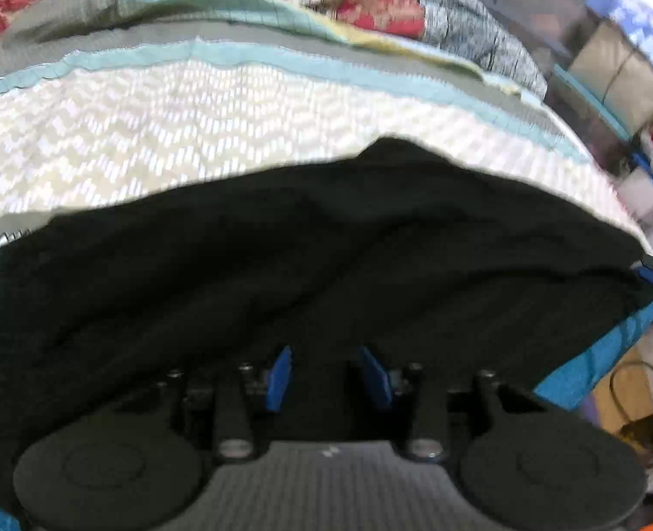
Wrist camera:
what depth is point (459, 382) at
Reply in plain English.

The camera is 89 mm from point (459, 382).

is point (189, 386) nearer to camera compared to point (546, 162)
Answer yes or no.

Yes.

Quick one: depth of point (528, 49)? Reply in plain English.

Close to 813 mm.

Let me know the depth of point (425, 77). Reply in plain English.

About 499 mm.

